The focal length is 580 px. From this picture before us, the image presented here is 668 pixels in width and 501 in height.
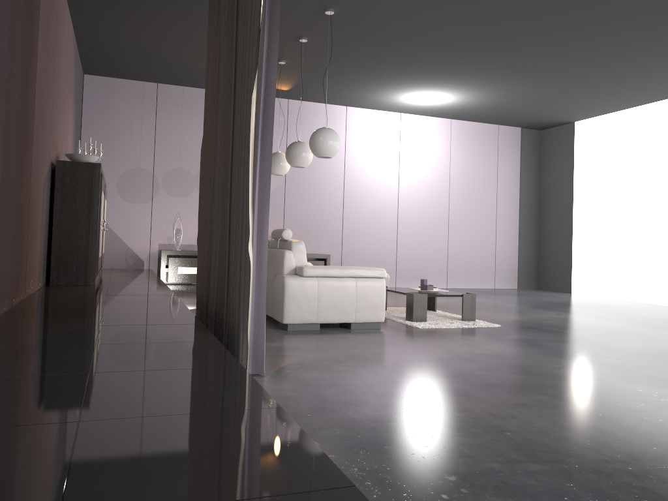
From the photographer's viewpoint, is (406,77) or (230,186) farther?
(406,77)

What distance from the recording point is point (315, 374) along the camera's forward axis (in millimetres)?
3262

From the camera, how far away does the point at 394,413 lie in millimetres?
2557

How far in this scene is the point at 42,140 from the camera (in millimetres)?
4345

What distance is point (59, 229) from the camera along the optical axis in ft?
16.3

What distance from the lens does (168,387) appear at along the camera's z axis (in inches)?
67.6

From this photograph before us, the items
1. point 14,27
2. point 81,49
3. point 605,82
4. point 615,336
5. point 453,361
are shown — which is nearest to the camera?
point 14,27

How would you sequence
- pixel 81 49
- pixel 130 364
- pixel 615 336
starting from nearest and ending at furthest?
pixel 130 364
pixel 615 336
pixel 81 49

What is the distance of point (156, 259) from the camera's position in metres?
8.45

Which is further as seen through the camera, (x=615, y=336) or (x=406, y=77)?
(x=406, y=77)

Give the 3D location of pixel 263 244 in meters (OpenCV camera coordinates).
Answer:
(-0.39, 0.13, 3.16)

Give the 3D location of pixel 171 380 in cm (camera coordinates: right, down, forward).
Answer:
(-51, 49, 180)

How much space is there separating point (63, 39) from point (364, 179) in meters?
5.28

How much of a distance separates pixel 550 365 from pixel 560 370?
0.43 ft

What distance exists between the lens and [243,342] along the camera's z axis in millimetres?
2708

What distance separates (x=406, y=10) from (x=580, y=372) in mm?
3672

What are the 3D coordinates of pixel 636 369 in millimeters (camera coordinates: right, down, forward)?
(1934, 944, 3696)

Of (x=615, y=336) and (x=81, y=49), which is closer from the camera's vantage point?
(x=615, y=336)

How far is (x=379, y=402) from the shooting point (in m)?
2.72

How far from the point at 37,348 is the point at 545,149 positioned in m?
10.2

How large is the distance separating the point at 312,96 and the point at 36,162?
5.44 meters

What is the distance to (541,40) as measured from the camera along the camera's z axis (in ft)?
20.5

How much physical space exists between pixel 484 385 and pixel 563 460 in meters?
1.07
